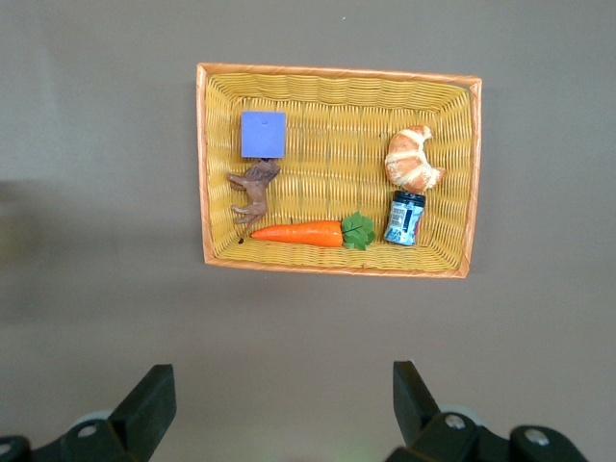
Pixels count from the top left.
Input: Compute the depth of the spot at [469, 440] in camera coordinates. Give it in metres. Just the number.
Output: 0.10
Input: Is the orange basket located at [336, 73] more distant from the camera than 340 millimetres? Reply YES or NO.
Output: YES
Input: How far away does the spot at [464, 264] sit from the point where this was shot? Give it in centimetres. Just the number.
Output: 55
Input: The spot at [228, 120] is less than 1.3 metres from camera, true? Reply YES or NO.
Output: YES
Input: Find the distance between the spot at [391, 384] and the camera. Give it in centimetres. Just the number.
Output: 62
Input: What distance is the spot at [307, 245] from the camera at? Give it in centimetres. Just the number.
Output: 58
